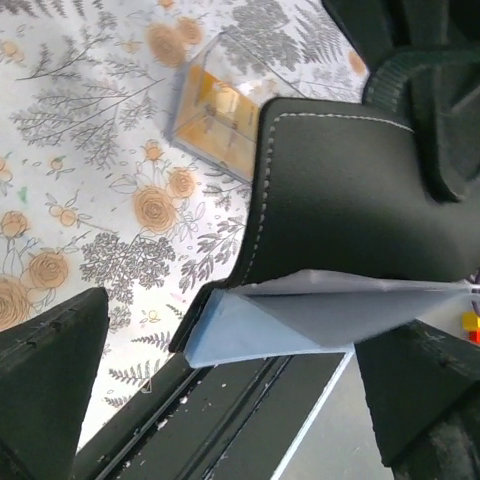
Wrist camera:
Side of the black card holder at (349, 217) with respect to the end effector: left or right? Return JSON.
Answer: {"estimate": "right"}
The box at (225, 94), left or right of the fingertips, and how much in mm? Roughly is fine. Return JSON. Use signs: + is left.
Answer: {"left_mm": 5}
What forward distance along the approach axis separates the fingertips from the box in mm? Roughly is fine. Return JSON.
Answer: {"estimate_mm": 319}
